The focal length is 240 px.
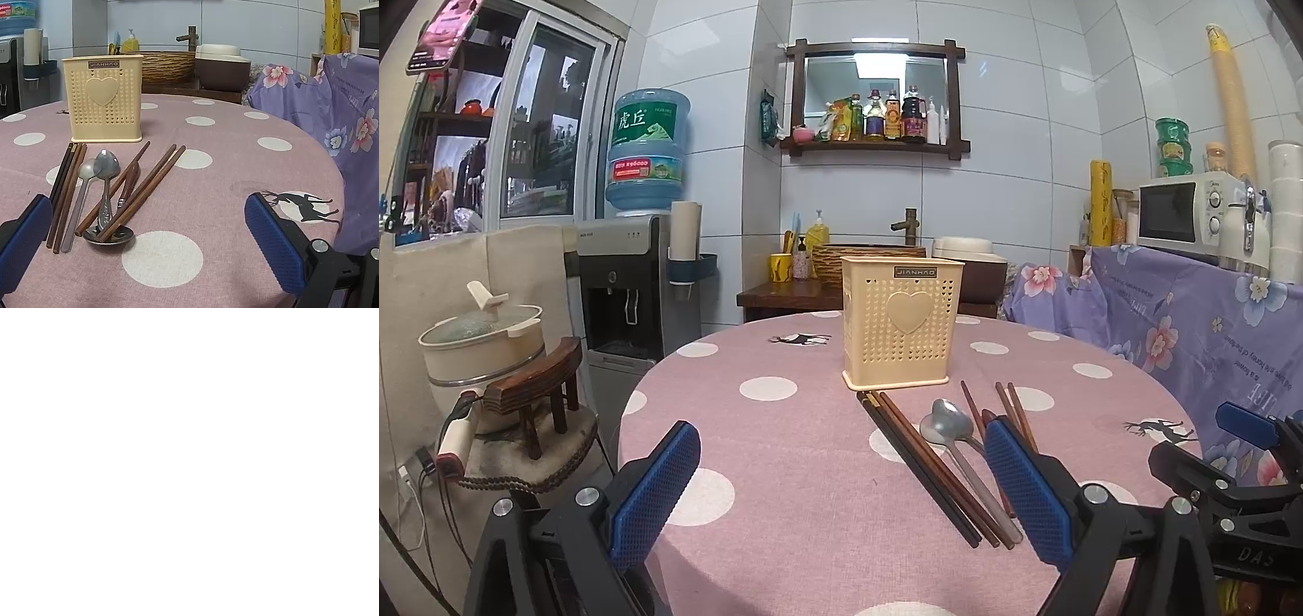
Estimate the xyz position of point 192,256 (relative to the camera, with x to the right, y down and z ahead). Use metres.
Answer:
(0.005, 0.094, 0.207)

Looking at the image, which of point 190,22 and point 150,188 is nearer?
point 150,188

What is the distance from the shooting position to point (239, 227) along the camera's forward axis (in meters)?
0.25

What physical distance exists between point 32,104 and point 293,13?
5.074 feet

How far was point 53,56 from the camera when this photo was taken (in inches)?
40.04

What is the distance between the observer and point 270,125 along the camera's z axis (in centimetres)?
57.0

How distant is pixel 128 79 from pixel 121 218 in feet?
0.81

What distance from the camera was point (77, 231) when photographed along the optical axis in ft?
0.68

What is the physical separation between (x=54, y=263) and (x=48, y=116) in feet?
1.64

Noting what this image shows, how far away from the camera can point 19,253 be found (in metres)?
0.07

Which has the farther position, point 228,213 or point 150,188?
point 150,188

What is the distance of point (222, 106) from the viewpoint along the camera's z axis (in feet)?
2.38

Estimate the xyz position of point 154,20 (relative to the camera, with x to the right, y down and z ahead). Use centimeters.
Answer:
(-18.9, -80.1, 127.2)

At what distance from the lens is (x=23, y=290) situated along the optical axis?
137 mm

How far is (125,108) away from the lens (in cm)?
40.7

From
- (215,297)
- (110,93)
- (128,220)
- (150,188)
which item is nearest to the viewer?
(215,297)

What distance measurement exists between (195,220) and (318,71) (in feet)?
3.85

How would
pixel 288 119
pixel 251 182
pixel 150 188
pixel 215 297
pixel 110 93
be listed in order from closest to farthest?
pixel 215 297
pixel 150 188
pixel 251 182
pixel 110 93
pixel 288 119

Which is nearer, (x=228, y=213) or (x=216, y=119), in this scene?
(x=228, y=213)

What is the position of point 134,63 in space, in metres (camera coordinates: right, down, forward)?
(-0.089, -0.150, 0.374)

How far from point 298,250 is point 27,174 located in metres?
0.35

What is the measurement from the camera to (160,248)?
21.2 centimetres

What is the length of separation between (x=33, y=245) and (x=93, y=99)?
35.1 cm
